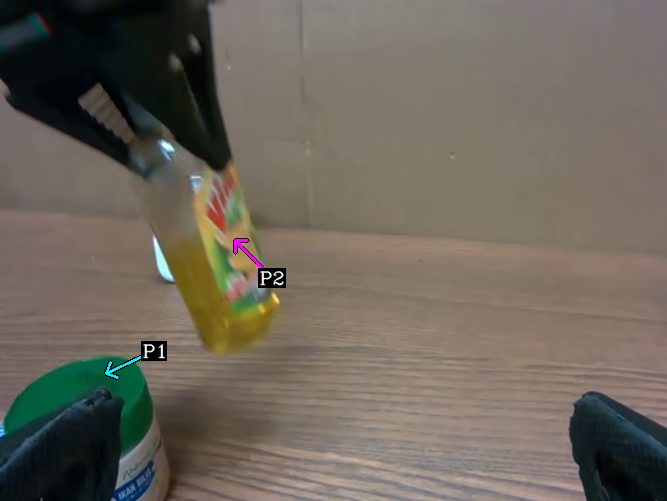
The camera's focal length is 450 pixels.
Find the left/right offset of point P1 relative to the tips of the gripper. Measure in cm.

14.4 cm left.

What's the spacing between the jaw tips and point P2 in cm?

Approx. 17.5 cm.

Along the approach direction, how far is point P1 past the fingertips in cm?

Approx. 13.0 cm.

